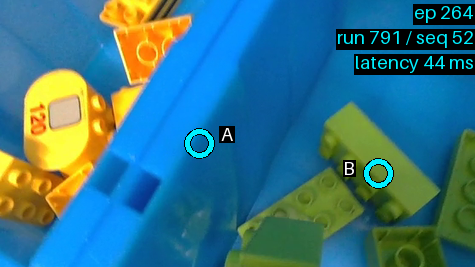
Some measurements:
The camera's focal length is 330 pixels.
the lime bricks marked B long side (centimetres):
6.4
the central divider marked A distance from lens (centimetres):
9.8
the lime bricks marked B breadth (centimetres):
3.3
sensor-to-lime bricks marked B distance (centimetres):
16.6
